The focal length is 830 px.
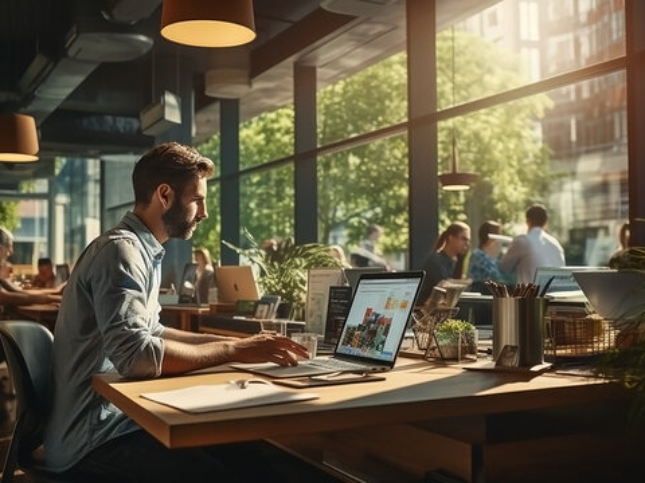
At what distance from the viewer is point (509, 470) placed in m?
1.99

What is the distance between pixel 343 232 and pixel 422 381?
20805 mm

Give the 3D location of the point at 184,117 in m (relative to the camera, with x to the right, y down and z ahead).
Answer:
(-1.65, -1.49, 9.91)

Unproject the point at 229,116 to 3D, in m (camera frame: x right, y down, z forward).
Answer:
(-1.21, -1.63, 10.74)

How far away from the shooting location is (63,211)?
17341mm

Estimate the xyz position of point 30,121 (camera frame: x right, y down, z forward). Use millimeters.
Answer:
(-2501, -1029, 7064)

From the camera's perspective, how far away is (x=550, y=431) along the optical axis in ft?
6.80

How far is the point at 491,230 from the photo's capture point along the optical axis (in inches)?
340

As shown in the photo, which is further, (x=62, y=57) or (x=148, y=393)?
(x=62, y=57)

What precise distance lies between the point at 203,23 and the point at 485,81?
1808cm

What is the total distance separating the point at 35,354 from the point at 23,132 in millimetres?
4905

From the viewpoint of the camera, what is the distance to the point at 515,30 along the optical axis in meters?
22.5

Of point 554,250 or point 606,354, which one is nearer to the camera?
point 606,354

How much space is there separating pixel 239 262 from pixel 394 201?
34.3ft

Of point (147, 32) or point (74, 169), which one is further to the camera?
point (74, 169)

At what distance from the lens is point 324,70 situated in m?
8.96

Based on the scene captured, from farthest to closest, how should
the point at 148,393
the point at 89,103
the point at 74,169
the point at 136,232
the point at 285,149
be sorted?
the point at 285,149, the point at 74,169, the point at 89,103, the point at 136,232, the point at 148,393

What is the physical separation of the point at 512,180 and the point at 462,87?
2749 millimetres

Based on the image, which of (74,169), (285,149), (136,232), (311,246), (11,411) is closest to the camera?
(136,232)

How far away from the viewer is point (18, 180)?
16879 millimetres

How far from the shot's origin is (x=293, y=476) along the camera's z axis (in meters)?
3.09

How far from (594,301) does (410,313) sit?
577 millimetres

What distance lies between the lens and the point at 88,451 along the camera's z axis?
6.92 feet
